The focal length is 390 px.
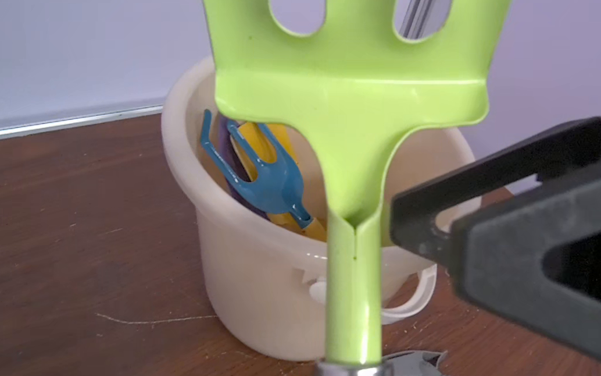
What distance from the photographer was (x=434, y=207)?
0.124 meters

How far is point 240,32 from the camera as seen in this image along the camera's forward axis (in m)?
0.105

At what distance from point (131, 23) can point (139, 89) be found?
0.261 feet

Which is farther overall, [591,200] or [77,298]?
[77,298]

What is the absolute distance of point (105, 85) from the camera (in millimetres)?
541

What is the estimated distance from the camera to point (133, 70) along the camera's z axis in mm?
549

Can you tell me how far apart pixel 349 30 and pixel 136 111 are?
485 millimetres

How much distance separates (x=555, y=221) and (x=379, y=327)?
1.61 inches

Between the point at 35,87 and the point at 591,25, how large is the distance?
0.705 m

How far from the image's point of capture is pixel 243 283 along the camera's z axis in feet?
0.889

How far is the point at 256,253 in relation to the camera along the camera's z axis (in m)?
0.231

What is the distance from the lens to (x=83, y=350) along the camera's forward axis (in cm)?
32.5

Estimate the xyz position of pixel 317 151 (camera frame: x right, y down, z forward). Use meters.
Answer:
(0.005, -0.008, 0.100)

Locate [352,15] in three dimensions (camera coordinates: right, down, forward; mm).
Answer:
(14, -39, 100)

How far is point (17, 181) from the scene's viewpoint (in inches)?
16.86

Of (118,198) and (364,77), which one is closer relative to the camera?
(364,77)

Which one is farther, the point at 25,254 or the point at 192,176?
the point at 25,254

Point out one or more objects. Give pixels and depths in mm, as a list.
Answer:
- blue fork (271, 186): 334 mm
- cream bucket (261, 301): 274 mm
- lime fork (354, 96): 104 mm
